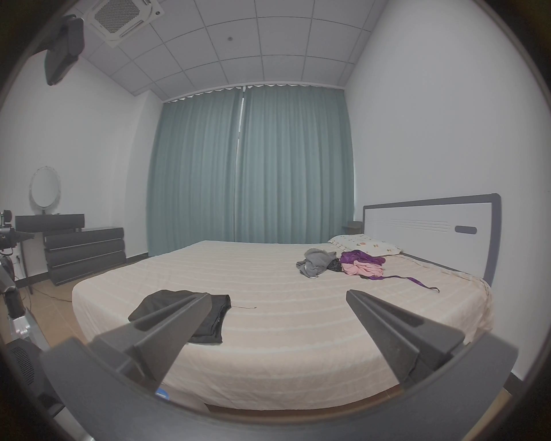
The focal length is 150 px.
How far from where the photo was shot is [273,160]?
77.71 inches

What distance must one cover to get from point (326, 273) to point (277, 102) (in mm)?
2444

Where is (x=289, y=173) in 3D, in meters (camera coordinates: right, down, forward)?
(0.195, -0.643, 1.977)

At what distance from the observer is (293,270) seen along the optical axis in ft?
2.791

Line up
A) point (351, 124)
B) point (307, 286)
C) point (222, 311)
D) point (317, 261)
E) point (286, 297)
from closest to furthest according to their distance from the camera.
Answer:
point (222, 311)
point (286, 297)
point (307, 286)
point (317, 261)
point (351, 124)

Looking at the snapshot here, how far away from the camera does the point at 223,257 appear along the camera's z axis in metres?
1.075

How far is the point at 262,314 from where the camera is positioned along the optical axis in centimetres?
43.9

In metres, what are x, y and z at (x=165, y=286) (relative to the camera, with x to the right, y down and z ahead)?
(-0.492, 0.294, 0.538)

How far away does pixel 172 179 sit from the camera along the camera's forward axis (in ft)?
6.632

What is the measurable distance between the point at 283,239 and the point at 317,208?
63.0 cm

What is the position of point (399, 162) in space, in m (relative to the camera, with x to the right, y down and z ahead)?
(1.106, -0.522, 1.042)

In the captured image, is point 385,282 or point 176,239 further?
point 176,239

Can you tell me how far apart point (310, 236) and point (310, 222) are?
20.1cm

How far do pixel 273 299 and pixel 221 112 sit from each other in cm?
261.0

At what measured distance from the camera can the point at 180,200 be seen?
6.662ft

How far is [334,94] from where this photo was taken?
1.905 metres

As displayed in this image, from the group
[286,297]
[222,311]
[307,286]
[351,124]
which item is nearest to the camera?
[222,311]

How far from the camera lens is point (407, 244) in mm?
958

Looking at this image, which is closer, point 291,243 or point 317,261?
point 317,261

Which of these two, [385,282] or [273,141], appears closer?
[385,282]

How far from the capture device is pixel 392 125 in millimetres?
1033

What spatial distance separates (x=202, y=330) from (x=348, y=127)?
106.24 inches

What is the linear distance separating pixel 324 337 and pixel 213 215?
201.8cm
